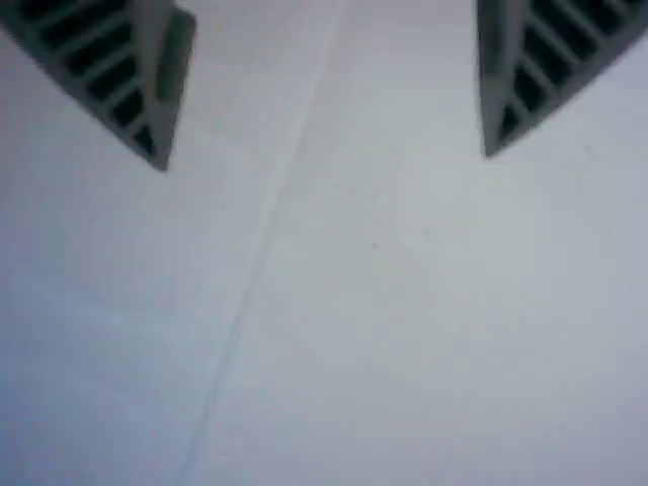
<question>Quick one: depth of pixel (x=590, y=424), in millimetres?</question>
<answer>259</answer>
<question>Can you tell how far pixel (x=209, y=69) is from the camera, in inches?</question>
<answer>9.6</answer>
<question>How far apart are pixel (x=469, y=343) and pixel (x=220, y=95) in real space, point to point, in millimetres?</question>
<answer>191</answer>
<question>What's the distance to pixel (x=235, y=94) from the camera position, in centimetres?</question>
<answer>24.4</answer>
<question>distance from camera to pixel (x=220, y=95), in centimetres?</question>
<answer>24.5</answer>
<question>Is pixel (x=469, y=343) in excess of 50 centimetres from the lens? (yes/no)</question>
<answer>No.</answer>
